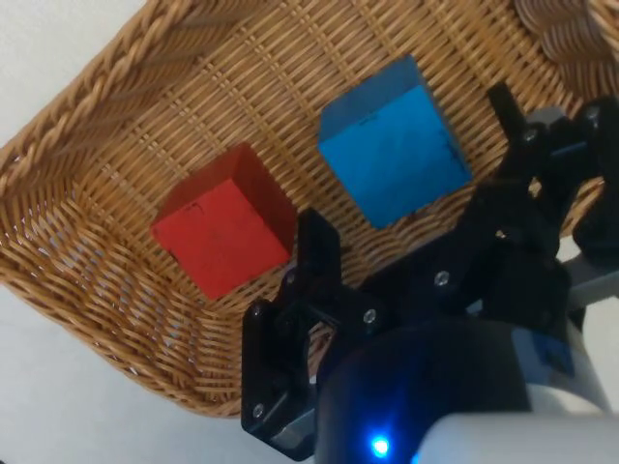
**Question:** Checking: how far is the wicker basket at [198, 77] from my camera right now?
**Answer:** roughly 29.0 cm

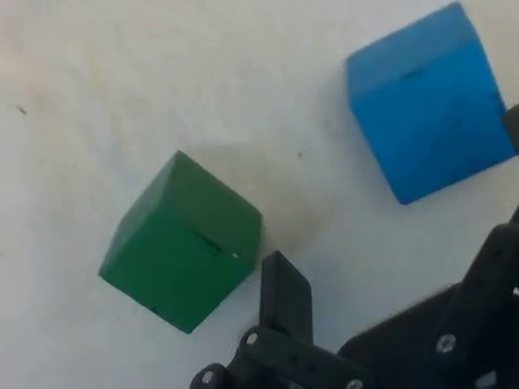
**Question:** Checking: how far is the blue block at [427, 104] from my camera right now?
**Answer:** roughly 26.1 cm

